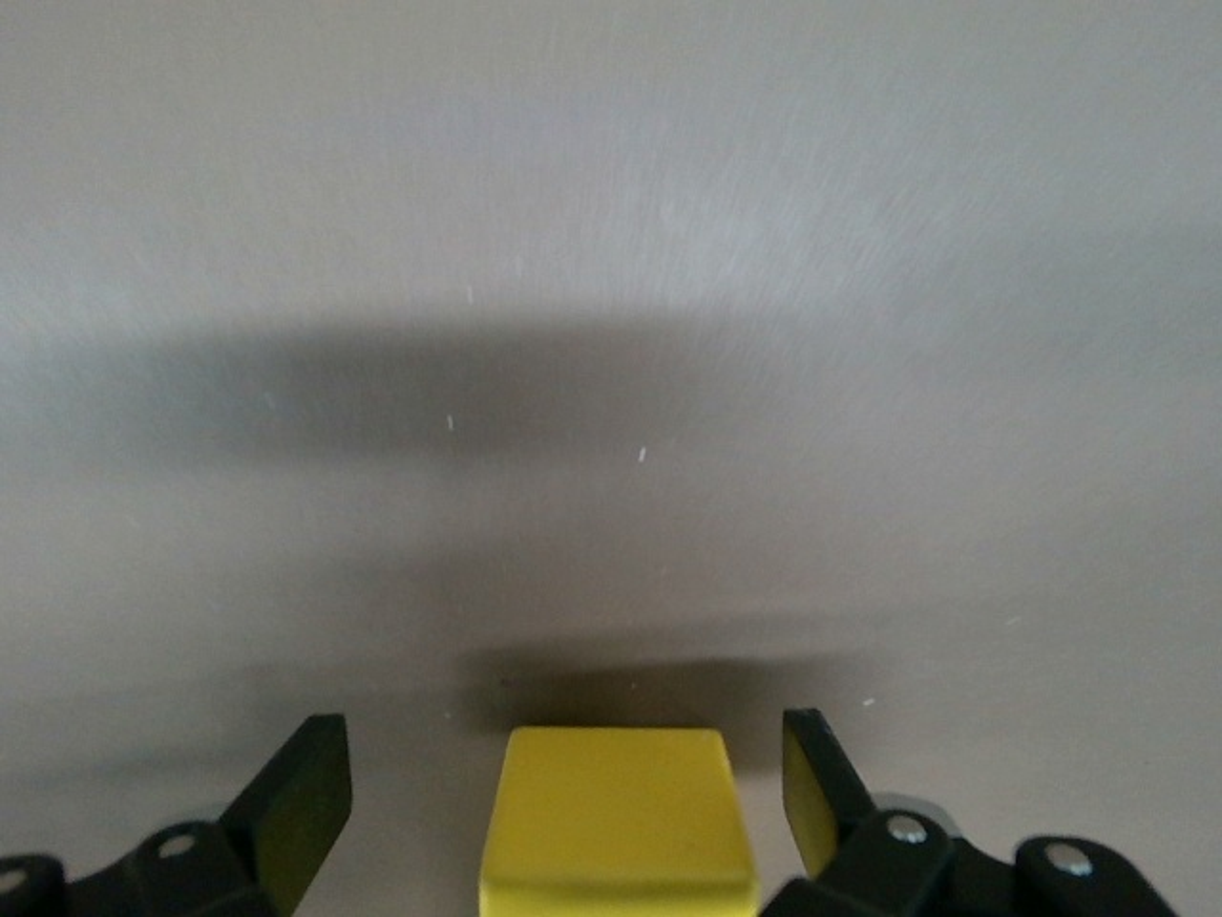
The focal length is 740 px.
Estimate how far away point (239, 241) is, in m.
0.15
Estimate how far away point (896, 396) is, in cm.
16.2
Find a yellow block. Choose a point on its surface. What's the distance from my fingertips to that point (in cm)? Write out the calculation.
Where the fingertips would meet: pixel (567, 730), depth: about 16.4 cm
Yellow block: pixel (617, 822), depth: about 14.1 cm
Forward = object depth - fingertip depth = 14.1 - 16.4 = -2.3 cm
Right of the fingertips: about 1.1 cm
Down from the fingertips: about 1.0 cm
Distance = sqrt(forward^2 + right^2 + down^2) = sqrt((-2.3)^2 + 1.1^2 + 1.0^2) = 2.7 cm
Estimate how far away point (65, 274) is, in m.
0.15
